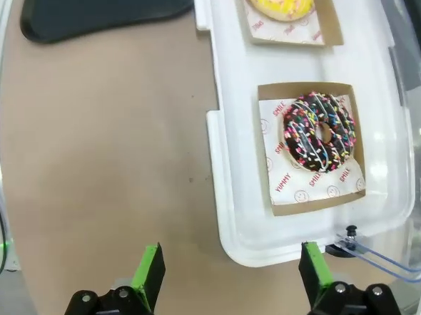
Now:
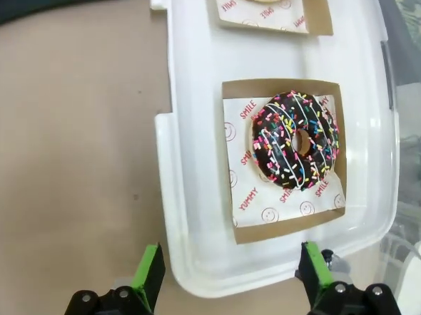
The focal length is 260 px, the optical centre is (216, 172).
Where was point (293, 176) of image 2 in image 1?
[318, 159]
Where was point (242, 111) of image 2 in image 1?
[275, 110]
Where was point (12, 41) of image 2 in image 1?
[76, 54]
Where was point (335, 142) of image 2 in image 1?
[351, 132]
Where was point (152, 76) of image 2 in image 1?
[201, 84]
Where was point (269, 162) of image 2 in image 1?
[297, 147]
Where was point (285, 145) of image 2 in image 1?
[309, 133]
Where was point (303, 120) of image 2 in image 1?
[323, 113]
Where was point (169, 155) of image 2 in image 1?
[218, 143]
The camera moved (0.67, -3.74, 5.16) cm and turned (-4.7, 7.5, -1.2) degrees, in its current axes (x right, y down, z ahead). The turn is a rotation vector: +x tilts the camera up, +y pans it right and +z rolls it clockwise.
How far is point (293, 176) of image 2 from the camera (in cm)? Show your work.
Same point in image 1: (318, 159)
Lens distortion: too large to triangulate
Estimated depth ~ 22.2 cm
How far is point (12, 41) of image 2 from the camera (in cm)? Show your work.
Same point in image 1: (76, 54)
Lens distortion: too large to triangulate
Estimated depth ~ 18.7 cm
